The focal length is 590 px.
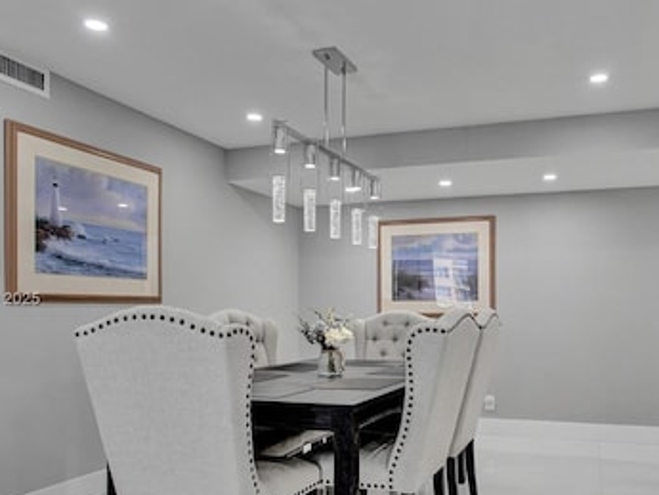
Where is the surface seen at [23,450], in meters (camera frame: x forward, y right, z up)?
(3.27, -1.60, -1.09)

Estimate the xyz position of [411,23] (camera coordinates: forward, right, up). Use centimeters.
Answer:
(276, 39, 102)

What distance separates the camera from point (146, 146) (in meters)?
4.23

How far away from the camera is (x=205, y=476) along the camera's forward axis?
1982mm

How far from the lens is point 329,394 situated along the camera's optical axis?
2.43 m

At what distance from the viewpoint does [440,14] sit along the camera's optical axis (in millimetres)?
2660

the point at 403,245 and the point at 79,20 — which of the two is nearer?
the point at 79,20

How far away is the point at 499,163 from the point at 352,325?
5.16 feet

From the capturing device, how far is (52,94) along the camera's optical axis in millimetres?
3611

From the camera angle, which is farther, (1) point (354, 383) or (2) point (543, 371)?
(2) point (543, 371)

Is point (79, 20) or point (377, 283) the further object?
point (377, 283)

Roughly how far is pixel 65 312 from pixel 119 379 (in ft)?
5.68

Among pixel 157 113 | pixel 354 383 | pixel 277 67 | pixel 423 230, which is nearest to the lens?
pixel 354 383

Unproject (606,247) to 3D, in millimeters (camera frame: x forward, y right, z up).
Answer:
(4773, 2383, 3)

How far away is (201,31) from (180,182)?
1.71 m

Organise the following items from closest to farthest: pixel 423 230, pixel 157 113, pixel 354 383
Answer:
pixel 354 383 < pixel 157 113 < pixel 423 230

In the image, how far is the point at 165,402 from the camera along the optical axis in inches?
77.7

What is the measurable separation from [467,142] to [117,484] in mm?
3086

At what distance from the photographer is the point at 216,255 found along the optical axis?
4.84 metres

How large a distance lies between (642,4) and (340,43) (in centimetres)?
138

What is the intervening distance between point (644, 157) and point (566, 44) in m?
1.42

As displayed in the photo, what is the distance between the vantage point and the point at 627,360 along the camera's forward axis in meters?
4.58

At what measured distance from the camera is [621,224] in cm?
474
